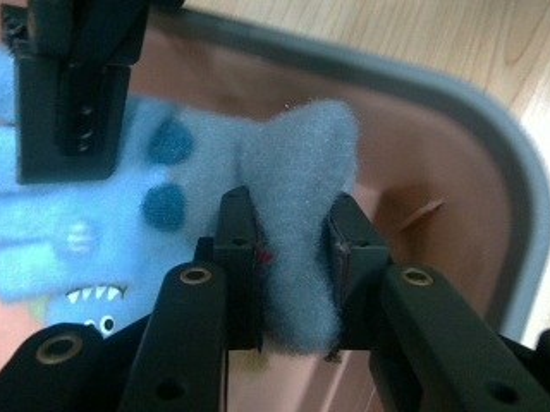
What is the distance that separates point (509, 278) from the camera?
3.76 inches

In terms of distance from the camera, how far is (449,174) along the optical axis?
124mm

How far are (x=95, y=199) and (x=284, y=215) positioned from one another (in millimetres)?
63

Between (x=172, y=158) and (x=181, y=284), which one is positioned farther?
(x=172, y=158)

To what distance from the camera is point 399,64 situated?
10.3 centimetres

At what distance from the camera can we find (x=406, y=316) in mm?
63

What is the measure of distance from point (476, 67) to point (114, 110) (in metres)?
0.18

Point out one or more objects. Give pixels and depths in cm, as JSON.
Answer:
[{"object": "pink bin", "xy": [418, 162], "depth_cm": 13.4}, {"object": "fuzzy blue glove", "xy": [143, 198], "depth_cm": 11.1}]

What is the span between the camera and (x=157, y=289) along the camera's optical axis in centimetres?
9.5

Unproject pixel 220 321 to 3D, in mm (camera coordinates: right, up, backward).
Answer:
(-8, -18, -57)

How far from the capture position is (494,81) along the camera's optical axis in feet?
0.62

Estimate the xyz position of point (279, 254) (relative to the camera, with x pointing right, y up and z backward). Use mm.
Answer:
(1, -10, -80)

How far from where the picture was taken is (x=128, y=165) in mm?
110

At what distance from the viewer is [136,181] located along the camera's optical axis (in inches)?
4.37

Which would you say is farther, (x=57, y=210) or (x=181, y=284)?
(x=57, y=210)

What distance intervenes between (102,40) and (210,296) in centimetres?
5.8

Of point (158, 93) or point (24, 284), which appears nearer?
point (24, 284)

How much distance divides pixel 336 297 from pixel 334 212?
0.02 m
